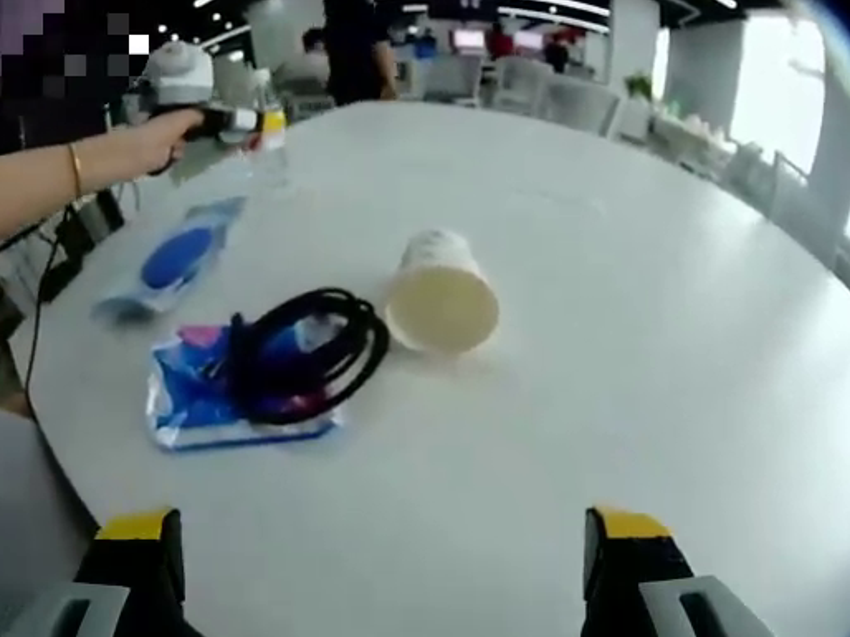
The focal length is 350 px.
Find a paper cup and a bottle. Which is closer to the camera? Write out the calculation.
Paper cup: at (442, 308), depth: about 20.8 cm
Bottle: at (272, 164), depth: about 38.9 cm
Comparison: 20.8 < 38.9
Answer: paper cup
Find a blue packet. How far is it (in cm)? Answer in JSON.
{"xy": [192, 247], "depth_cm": 34.1}
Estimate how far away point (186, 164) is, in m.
3.046
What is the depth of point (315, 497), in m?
0.180
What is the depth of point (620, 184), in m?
0.443
